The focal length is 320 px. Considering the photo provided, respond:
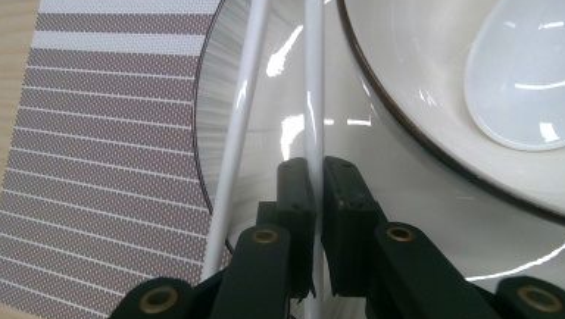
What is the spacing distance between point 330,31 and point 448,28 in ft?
0.16

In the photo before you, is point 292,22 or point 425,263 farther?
point 292,22

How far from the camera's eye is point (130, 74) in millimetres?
174

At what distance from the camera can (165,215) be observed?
0.525 feet

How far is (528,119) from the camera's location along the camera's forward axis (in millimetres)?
96

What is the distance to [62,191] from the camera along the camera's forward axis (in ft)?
0.59

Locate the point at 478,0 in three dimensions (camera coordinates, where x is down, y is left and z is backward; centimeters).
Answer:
(-5.3, -6.6, -10.6)

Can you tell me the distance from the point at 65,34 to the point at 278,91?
0.14 m

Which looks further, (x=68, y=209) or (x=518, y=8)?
(x=68, y=209)

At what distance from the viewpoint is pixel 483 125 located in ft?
0.34

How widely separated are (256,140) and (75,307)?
136mm

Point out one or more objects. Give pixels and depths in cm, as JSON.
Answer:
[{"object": "bowl", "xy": [417, 80], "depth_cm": 11.3}, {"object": "spoon", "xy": [540, 65], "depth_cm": 9.1}, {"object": "plate", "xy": [268, 116], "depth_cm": 13.9}]

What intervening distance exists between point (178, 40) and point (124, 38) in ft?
0.12

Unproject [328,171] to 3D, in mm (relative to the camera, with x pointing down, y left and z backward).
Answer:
(3, -13, -92)

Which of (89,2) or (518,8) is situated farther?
(89,2)

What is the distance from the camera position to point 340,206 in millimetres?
76

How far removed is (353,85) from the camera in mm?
134

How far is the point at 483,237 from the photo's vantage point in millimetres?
114
